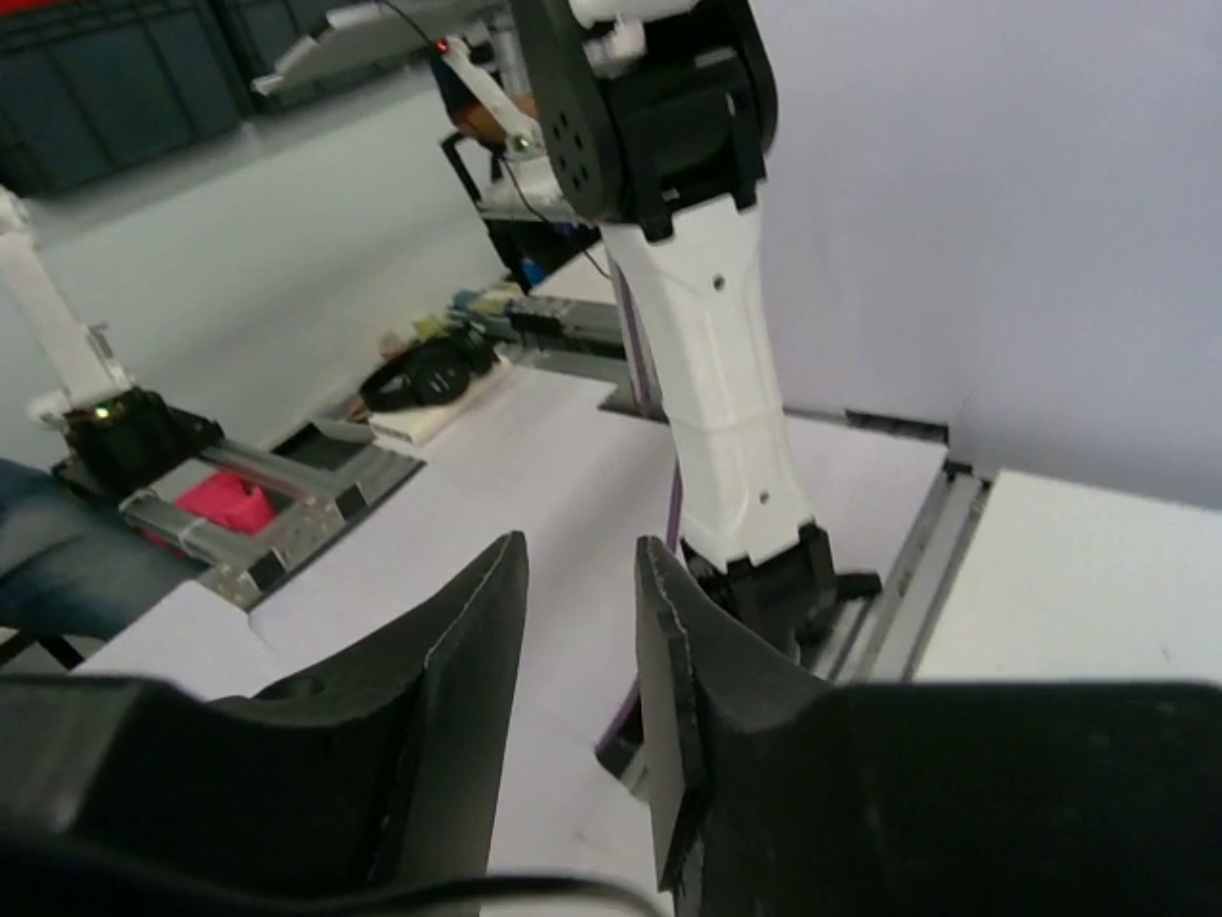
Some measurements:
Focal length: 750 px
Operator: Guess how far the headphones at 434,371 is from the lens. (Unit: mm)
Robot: About 861 millimeters.
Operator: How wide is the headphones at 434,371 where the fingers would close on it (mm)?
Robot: About 75 millimeters.
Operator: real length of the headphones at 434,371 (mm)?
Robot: About 162 millimeters.
